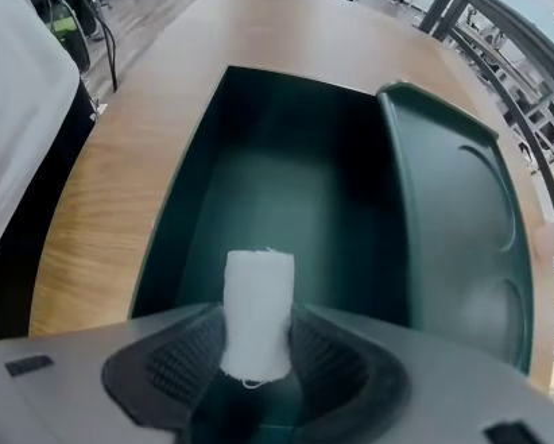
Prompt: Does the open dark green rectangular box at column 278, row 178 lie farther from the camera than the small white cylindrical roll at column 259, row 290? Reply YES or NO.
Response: YES

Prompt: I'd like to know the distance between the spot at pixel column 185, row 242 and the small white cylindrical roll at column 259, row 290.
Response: 2.2 inches

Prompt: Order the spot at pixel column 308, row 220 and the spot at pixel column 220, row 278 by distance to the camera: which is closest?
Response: the spot at pixel column 220, row 278

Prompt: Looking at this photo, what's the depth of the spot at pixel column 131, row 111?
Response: 6.0 inches

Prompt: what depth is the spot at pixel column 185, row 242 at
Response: 4.8 inches

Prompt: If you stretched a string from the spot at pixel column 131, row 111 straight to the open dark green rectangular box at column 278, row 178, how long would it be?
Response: 6.3 inches

